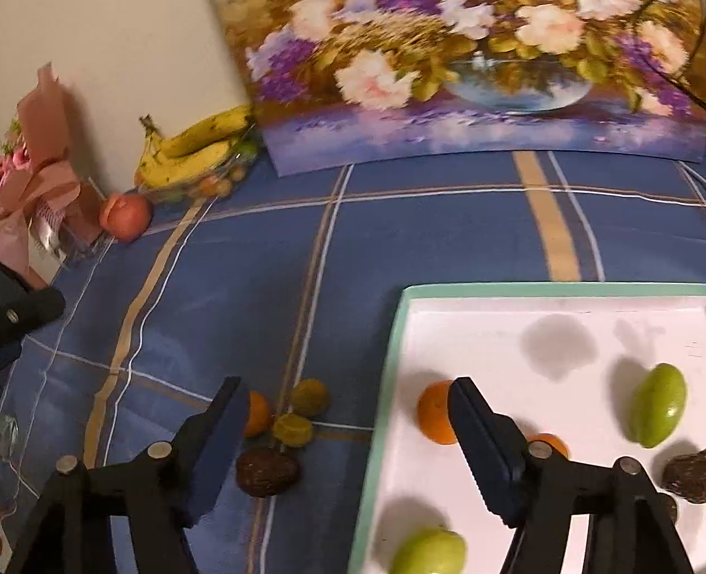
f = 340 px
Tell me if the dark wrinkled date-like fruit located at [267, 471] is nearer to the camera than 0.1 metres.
No.
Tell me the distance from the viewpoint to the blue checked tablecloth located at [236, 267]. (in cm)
33.5 centimetres.
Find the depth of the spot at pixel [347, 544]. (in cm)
16.6 centimetres.
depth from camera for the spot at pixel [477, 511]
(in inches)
6.2 inches.
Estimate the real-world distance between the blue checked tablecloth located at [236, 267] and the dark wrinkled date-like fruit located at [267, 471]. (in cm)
21.2 centimetres.
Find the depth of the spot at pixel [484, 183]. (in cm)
30.8 centimetres.
